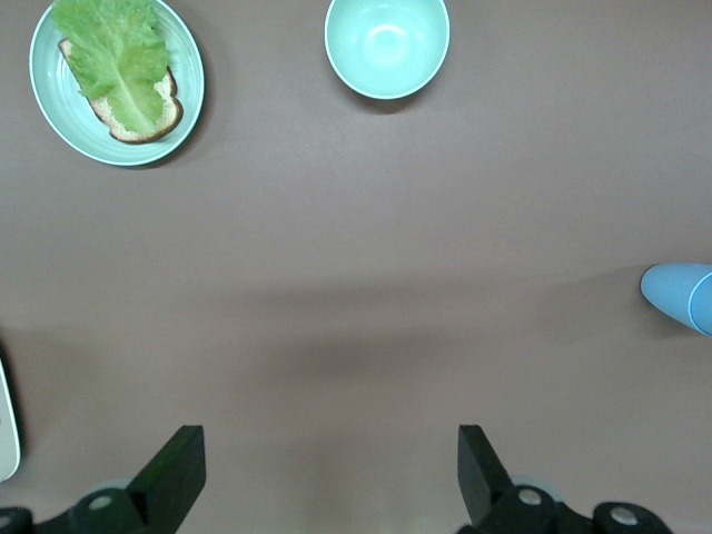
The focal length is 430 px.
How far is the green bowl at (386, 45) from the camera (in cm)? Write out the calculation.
True size ≈ 13.5 cm
Edge pixels: (326, 49), (446, 49)
Size in the image = 446 - 326 = 120 px
Depth = focal length * true size / size in the image = 430 * 13.5 / 120 = 48.4 cm
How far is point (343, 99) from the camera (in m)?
0.526
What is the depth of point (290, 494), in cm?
63.0
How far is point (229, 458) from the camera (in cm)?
61.8
